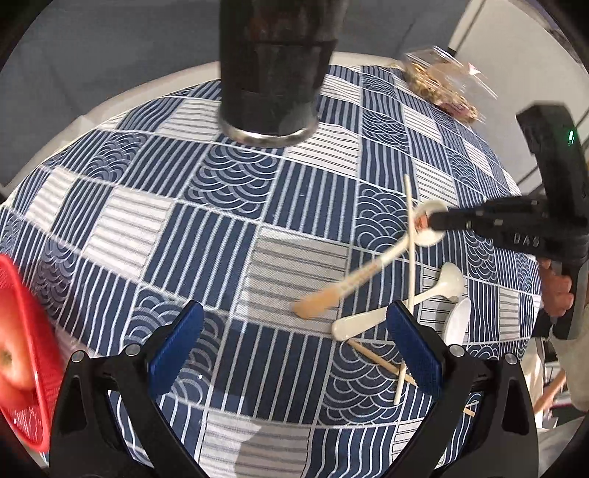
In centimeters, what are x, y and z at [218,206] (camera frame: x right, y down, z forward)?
(-6.2, -2.6, 17.6)

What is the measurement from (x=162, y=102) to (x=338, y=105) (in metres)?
0.23

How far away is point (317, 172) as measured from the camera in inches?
8.14

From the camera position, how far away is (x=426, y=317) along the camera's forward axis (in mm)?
169

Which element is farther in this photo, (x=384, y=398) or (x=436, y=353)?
(x=384, y=398)

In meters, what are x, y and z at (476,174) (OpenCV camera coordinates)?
(0.308, -0.110, 0.279)

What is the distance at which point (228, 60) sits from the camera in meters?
0.14

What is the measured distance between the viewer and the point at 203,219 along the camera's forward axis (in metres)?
0.17

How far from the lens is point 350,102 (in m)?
0.27

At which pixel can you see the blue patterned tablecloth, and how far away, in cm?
[221, 239], 16.5 cm

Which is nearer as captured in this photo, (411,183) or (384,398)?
(384,398)

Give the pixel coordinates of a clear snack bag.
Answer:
[442,85]

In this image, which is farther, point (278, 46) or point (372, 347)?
point (372, 347)

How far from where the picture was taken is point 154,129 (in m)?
0.20

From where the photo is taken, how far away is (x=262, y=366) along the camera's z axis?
13.5 centimetres

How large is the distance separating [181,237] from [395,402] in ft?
0.71

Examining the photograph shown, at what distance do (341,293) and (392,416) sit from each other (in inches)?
4.71

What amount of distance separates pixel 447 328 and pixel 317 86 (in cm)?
24.0

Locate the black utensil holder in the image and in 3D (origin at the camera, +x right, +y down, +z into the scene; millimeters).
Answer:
[272, 74], at (-16, -127, 140)

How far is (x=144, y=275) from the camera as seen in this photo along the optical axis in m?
0.14

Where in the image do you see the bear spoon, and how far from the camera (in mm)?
(427, 239), 178 mm
